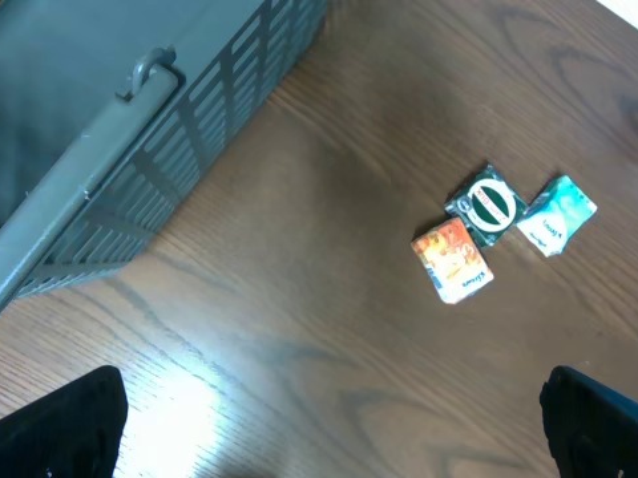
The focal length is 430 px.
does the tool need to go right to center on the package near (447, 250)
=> Yes.
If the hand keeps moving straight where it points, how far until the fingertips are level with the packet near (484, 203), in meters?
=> 0.350 meters from the fingertips.
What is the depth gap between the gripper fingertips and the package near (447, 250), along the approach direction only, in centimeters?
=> 31.0 centimeters ahead.
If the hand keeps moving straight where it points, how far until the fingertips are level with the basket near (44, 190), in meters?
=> Approx. 0.091 meters.
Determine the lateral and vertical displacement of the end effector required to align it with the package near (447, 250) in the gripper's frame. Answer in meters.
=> Go 0.116 meters to the right and 0.126 meters down.
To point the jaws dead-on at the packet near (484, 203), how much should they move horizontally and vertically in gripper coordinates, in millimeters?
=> The alignment correction needed for the packet near (484, 203) in the gripper frame is 160 millimeters to the right and 92 millimeters down.
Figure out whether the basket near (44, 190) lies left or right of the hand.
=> Left, judging by the image.
